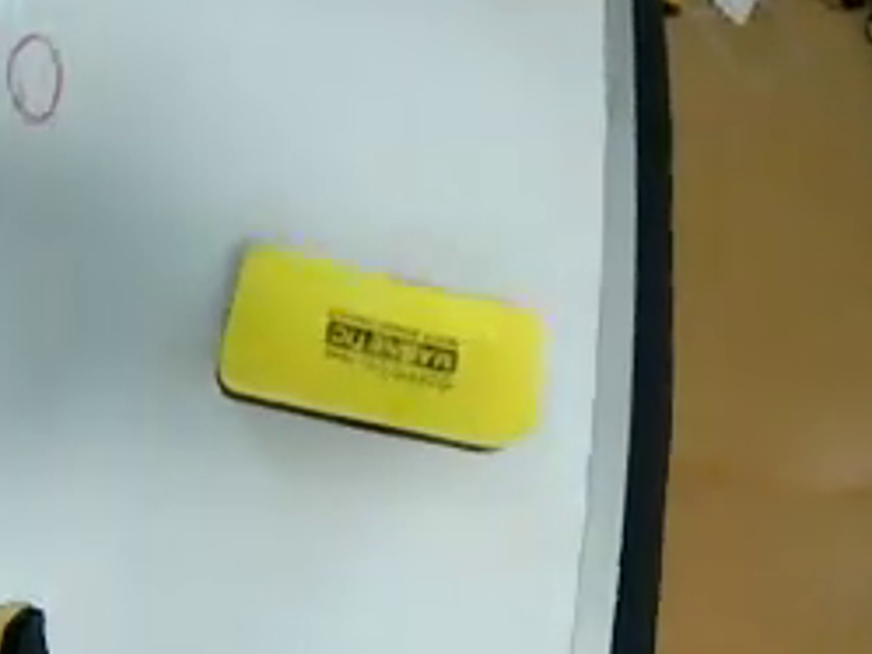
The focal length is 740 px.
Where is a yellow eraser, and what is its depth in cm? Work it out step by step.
Location: (341, 340)
Opposite edges: (228, 316), (539, 385)
Apparent size = √((539 − 228)² + (385 − 316)²) = 319 px
Actual size ≈ 10.9 cm
Depth = focal length × actual size ÷ apparent size = 740 × 10.9 ÷ 319 = 25.3 cm
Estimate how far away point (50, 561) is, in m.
0.200
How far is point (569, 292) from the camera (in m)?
0.309
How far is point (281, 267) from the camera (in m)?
0.239
